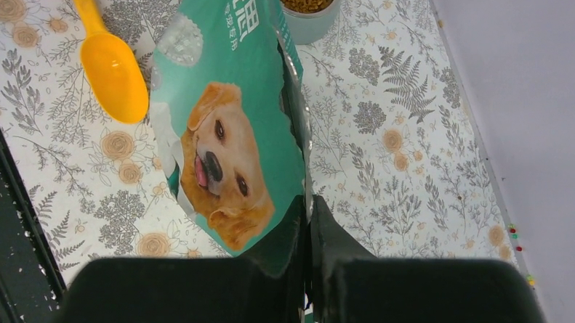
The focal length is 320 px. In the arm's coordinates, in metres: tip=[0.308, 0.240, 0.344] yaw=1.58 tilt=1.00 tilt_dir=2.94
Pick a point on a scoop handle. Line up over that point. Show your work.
Scoop handle: at (84, 2)
Spot straight below the gripper: (241, 194)
Error right in the picture: about -0.203 m
Error up in the picture: about 0.244 m
Picture right, in the arm's axes = (cos(yaw), sin(yaw)) = (cos(1.58), sin(1.58)) = (-0.009, 1.000)
Picture up, in the arm's axes = (-sin(yaw), cos(yaw)) = (-1.000, -0.009)
Move = error right * picture right + error up * picture up = -0.203 * (-0.009, 1.000) + 0.244 * (-1.000, -0.009) = (-0.242, -0.205) m
Goal = tip + move = (0.308, 0.240) + (-0.242, -0.205) = (0.066, 0.035) m
Length of the move = sqrt((-0.242)^2 + (-0.205)^2) = 0.317 m
Lined up before the move (within 0.02 m)? 0.317 >= 0.02, so no
